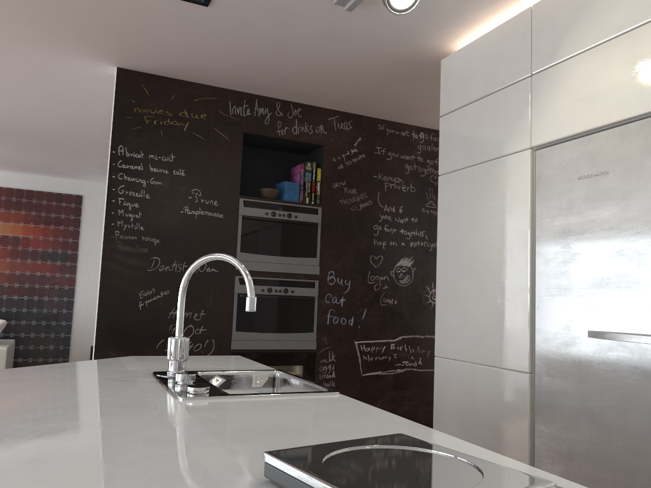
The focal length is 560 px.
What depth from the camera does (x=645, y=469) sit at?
178cm

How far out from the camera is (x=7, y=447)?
3.33 feet

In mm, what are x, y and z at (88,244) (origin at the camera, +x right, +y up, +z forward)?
(-2918, -12, 6947)

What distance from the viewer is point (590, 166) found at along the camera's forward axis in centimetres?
206

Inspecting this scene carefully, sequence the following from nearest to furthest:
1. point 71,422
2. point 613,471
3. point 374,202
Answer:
1. point 71,422
2. point 613,471
3. point 374,202

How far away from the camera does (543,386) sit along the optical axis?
218 cm

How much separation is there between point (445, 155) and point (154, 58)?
1.75 meters

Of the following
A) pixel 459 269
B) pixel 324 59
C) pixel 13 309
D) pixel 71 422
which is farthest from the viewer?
pixel 13 309

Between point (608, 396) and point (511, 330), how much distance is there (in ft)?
1.61

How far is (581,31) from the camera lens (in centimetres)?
213

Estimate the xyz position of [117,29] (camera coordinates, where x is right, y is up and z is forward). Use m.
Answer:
(-1.07, 1.10, 2.90)

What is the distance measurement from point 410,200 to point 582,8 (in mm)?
2167

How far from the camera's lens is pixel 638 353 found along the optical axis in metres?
1.83

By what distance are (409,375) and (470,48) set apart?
2.34 metres

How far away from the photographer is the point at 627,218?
75.1 inches

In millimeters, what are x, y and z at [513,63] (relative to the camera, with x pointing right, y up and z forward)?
(818, 785, 2456)

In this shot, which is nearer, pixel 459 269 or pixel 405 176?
pixel 459 269

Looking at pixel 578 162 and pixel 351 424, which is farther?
pixel 578 162

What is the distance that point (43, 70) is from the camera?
137 inches

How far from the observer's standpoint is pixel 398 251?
413 cm

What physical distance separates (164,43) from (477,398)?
2408mm

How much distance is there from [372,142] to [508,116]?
1711 millimetres

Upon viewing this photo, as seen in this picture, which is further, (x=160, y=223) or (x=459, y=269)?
(x=160, y=223)
